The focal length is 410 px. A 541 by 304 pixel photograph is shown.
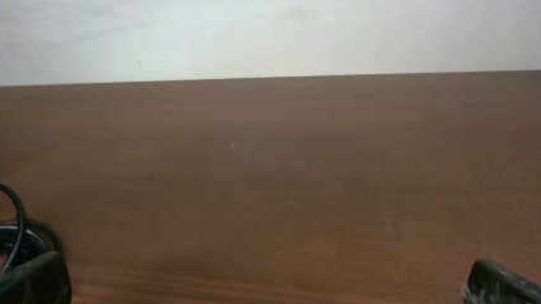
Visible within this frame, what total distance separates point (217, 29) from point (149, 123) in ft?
0.585

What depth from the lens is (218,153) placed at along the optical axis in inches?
18.28

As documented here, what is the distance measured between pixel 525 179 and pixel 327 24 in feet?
1.070

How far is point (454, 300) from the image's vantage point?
0.908ft

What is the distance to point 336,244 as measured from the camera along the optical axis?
0.331 metres

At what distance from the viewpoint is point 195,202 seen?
1.292ft

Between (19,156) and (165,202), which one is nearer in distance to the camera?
(165,202)

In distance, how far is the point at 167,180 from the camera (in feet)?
1.415

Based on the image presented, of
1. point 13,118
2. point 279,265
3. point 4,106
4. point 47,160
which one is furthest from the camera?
point 4,106

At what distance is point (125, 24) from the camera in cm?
62.5

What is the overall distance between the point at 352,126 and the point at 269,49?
0.200 meters

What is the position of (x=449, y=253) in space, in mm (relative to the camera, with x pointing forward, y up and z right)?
(311, -76, 136)

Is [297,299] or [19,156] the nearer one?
[297,299]

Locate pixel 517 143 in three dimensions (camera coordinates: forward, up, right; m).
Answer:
(0.421, 0.009, 0.257)

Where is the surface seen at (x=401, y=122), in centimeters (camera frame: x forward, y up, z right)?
(47.9, 3.5, 15.5)

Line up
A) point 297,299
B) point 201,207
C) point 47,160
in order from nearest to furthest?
1. point 297,299
2. point 201,207
3. point 47,160

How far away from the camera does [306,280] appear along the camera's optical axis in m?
0.304

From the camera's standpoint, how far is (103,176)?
449mm

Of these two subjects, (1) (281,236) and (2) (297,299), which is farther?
(1) (281,236)

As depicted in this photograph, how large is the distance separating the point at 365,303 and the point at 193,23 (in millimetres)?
475

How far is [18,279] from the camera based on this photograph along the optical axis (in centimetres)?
7.9

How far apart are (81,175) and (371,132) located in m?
0.331

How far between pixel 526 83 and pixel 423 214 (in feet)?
1.012
